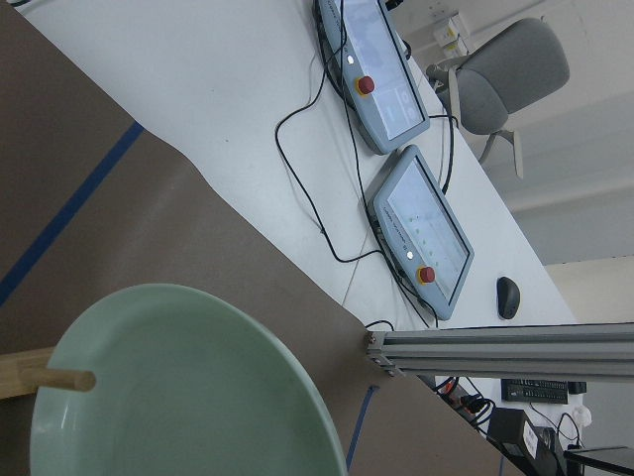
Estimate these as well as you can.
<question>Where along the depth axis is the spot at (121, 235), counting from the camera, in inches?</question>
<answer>15.2 in</answer>
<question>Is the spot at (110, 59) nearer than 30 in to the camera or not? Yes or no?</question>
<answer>yes</answer>
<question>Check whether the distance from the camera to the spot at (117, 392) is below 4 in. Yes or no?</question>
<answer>no</answer>
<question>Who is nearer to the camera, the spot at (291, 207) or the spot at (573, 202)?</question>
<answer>the spot at (291, 207)</answer>
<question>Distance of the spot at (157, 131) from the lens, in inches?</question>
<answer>21.1 in</answer>
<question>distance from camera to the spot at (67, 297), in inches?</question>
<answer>13.7 in</answer>
